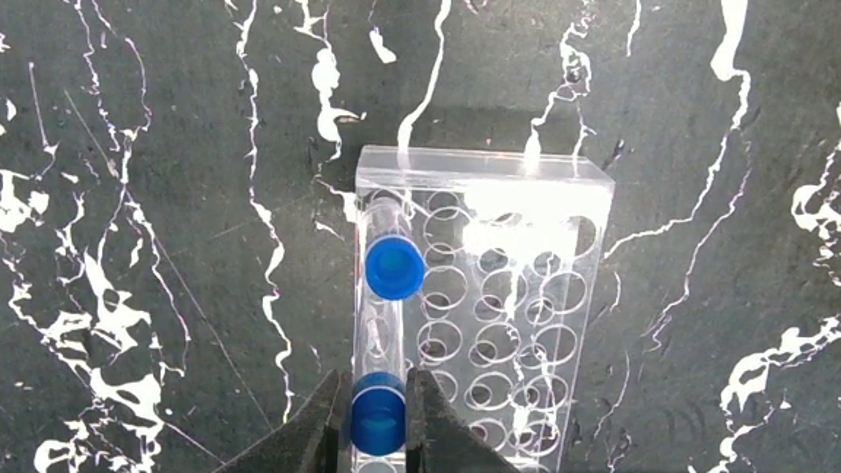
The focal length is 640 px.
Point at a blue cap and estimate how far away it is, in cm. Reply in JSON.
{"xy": [392, 259], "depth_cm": 13.6}
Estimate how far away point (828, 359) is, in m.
0.250
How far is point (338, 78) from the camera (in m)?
0.201
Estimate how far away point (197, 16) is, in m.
0.193
